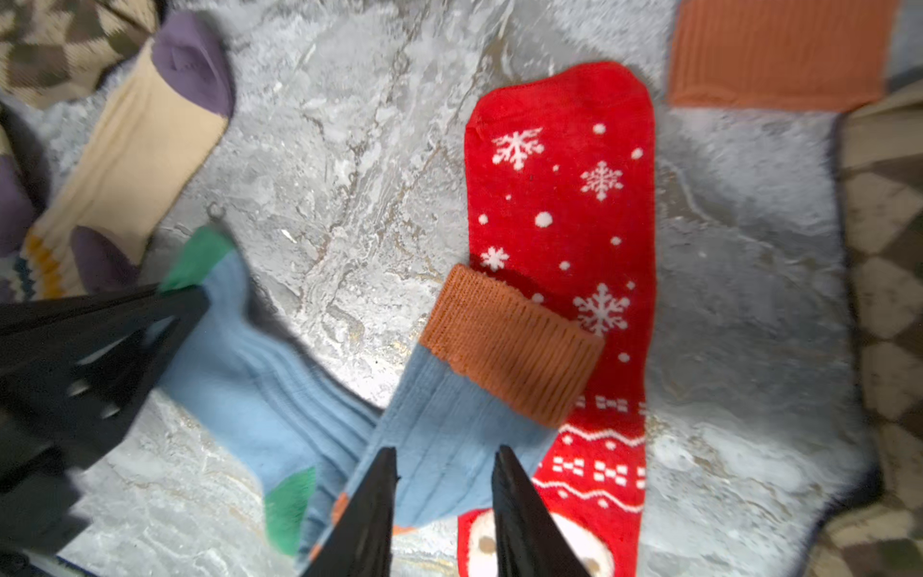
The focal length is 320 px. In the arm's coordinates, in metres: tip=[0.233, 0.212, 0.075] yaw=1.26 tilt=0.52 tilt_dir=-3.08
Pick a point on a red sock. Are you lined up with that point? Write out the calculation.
Red sock: at (559, 225)
Spot straight below the gripper: (473, 411)
Error right in the picture ≈ 0.038 m
Error up in the picture ≈ 0.076 m
Picture right, in the arm's axes = (cos(yaw), sin(yaw)) = (cos(1.26), sin(1.26)) = (0.306, 0.952)
Picture up, in the arm's axes = (-sin(yaw), cos(yaw)) = (-0.952, 0.306)
Move = error right * picture right + error up * picture up = 0.038 * (0.306, 0.952) + 0.076 * (-0.952, 0.306) = (-0.061, 0.059) m
New position = tip + move = (0.233, 0.212) + (-0.061, 0.059) = (0.172, 0.271) m
Distance to move = sqrt((-0.061)^2 + 0.059^2) = 0.085 m
Lined up (within 0.02 m)? 0.085 >= 0.02, so no
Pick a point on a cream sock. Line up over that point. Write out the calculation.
Cream sock: at (134, 150)
Spot straight below the gripper: (473, 411)
Error right in the picture ≈ -0.221 m
Error up in the picture ≈ 0.131 m
Picture right, in the arm's axes = (cos(yaw), sin(yaw)) = (cos(1.26), sin(1.26)) = (0.306, 0.952)
Picture up, in the arm's axes = (-sin(yaw), cos(yaw)) = (-0.952, 0.306)
Move = error right * picture right + error up * picture up = -0.221 * (0.306, 0.952) + 0.131 * (-0.952, 0.306) = (-0.192, -0.170) m
New position = tip + move = (0.233, 0.212) + (-0.192, -0.170) = (0.041, 0.042) m
Distance to move = sqrt((-0.192)^2 + (-0.170)^2) = 0.256 m
Lined up before the move (within 0.02 m)? 0.256 >= 0.02, so no
